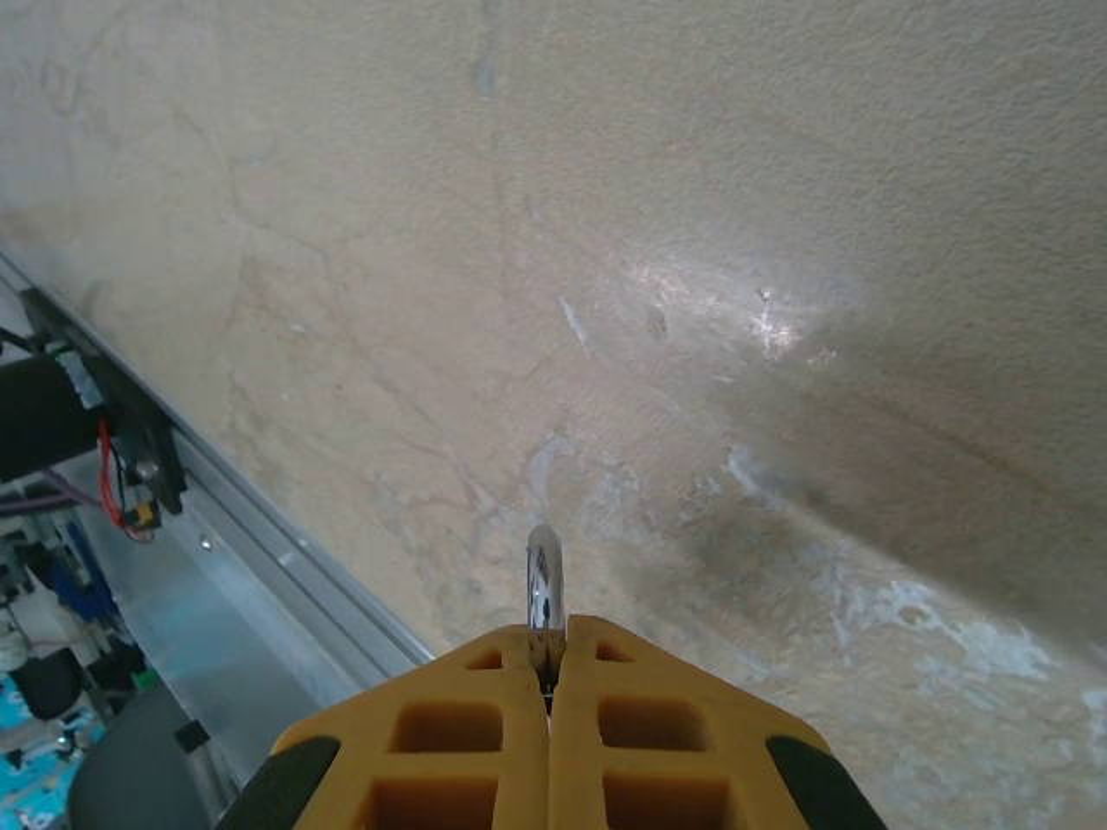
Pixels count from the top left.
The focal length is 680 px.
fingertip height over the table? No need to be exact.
The tips are 0.04 m up.
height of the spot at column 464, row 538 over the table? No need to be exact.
Its height is 0.00 m.
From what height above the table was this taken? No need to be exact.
The camera is at 0.09 m.
